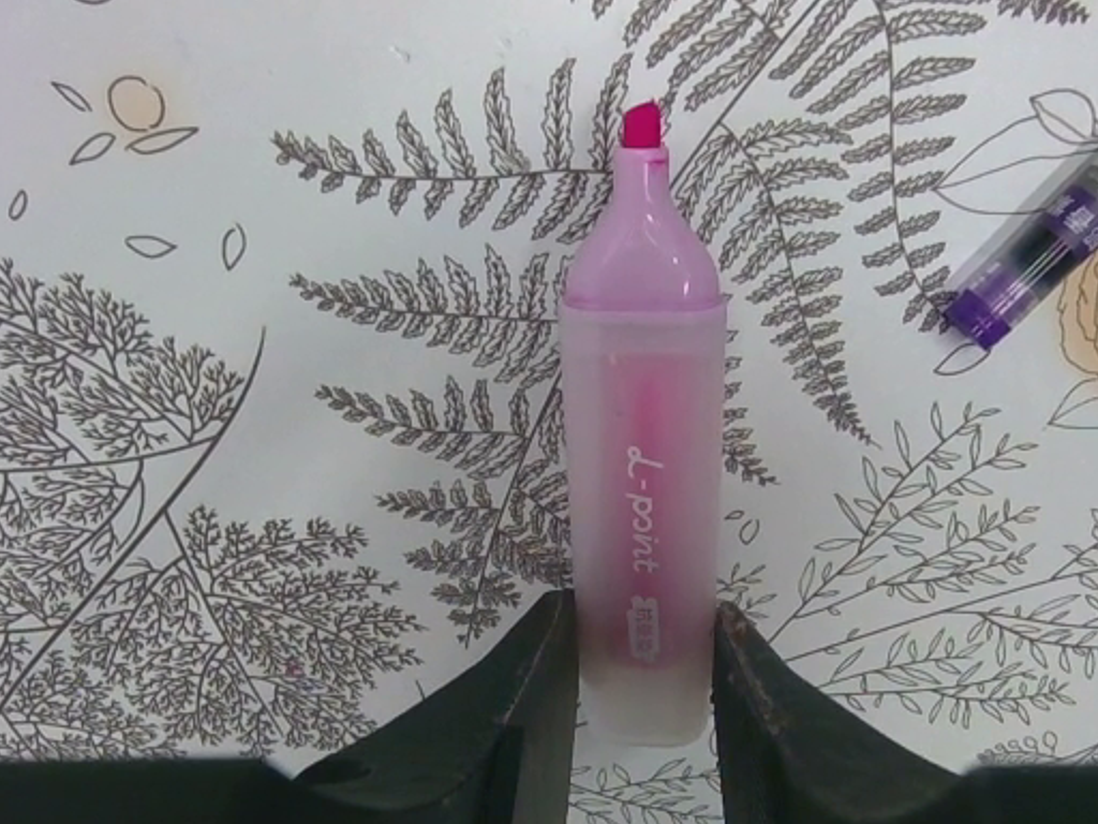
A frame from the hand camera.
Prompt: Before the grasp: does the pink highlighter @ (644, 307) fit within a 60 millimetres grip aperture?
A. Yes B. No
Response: A

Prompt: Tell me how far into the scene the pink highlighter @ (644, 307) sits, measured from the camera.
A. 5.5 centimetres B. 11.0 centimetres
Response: B

